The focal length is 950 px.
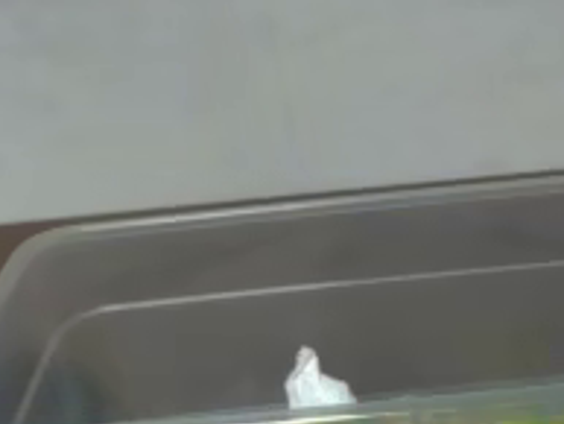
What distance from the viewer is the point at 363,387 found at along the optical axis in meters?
0.38

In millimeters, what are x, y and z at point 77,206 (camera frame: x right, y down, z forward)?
(-133, -2, 643)

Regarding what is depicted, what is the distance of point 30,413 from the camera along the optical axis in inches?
11.82

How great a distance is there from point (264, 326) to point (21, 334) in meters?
0.09

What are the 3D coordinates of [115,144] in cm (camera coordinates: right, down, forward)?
(-10.5, -4.1, 62.4)

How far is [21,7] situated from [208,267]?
0.30 m

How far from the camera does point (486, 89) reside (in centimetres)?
59.8

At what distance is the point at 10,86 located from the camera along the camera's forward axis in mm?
610

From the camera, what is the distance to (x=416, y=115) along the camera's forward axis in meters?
0.61

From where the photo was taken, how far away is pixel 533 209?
13.83 inches

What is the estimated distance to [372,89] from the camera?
1.973ft

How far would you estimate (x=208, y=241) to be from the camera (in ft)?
1.17

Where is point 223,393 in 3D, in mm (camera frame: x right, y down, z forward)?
(-23, 73, 376)

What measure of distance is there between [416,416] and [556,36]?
400mm

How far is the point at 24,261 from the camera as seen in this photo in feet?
1.09
